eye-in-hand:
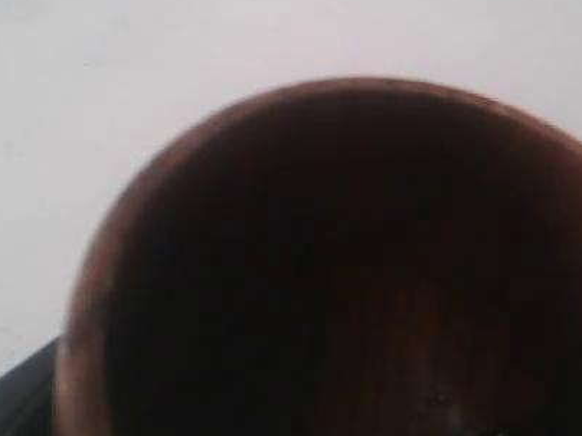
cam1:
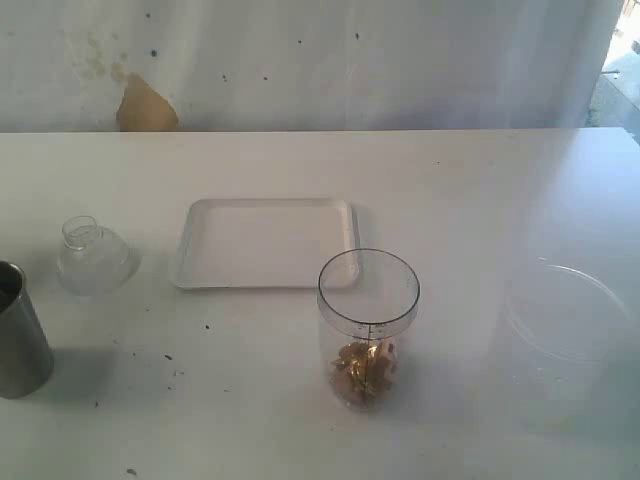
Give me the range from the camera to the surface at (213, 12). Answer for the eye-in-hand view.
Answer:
32.4 cm.
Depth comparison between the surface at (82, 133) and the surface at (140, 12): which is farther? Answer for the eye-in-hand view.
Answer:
The surface at (140, 12).
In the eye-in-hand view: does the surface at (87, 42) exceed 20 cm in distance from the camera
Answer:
Yes.
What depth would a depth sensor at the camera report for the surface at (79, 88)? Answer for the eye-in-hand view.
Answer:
28.6 cm.
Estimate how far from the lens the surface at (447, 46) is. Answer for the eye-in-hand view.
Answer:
31.4 cm.
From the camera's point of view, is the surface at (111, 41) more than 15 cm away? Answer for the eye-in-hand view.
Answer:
Yes.
